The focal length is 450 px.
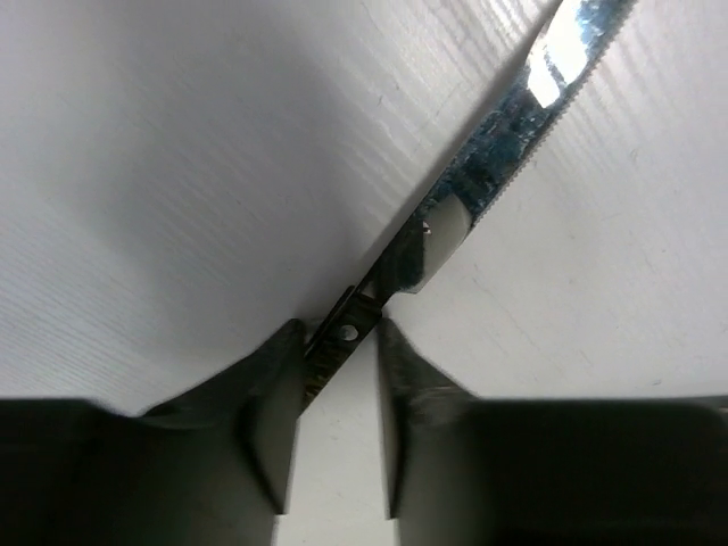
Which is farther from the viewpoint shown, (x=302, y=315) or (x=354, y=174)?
(x=302, y=315)

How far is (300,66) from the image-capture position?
103mm

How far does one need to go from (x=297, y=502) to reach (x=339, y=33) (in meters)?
0.210

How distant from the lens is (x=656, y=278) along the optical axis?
13.9 centimetres

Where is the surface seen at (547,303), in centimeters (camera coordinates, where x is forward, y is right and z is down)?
(14.5, 6.3, 0.8)

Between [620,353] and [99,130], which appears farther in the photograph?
[620,353]

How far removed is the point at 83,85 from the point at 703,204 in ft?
0.542

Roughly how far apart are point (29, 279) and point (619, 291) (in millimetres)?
189

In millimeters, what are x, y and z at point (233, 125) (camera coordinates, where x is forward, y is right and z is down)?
(111, -30, -38)

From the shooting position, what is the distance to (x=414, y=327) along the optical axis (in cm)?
15.1

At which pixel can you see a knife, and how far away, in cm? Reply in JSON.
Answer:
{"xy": [501, 171], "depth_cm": 11.2}

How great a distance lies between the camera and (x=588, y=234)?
0.130 metres

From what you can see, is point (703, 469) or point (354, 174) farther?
point (354, 174)

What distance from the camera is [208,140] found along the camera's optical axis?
0.373 feet

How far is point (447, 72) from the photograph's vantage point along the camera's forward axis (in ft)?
0.340

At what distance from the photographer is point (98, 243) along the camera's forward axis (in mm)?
132

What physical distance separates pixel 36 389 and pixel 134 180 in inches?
4.32

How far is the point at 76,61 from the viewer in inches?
4.04
